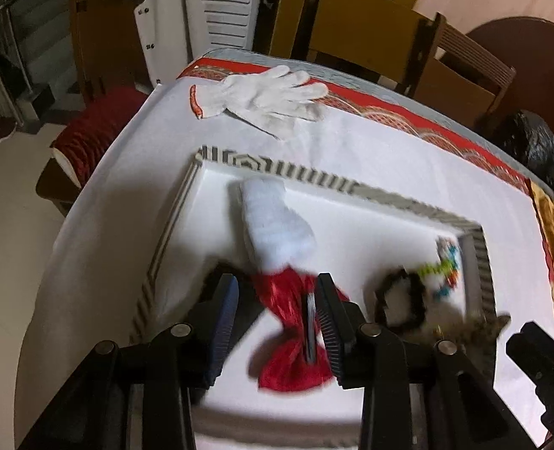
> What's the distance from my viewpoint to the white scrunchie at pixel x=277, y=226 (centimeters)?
19.1 cm
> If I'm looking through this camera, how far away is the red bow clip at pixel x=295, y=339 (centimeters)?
18.2 cm
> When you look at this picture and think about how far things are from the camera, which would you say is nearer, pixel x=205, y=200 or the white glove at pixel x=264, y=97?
Pixel x=205, y=200
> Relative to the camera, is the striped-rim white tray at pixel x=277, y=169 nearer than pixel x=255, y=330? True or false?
False
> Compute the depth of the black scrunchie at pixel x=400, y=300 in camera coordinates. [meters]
0.226 m
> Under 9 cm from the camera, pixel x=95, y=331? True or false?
False
